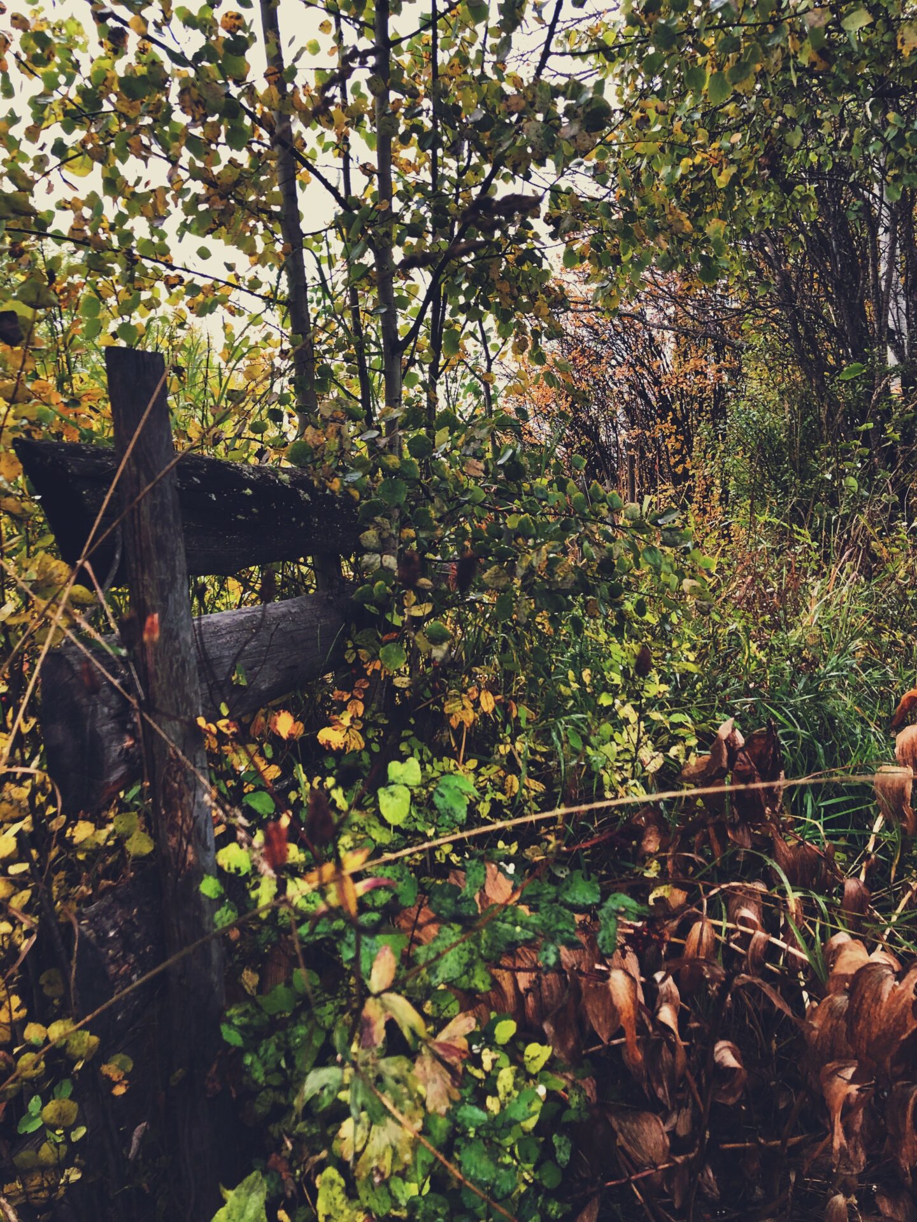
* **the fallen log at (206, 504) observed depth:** 145 cm
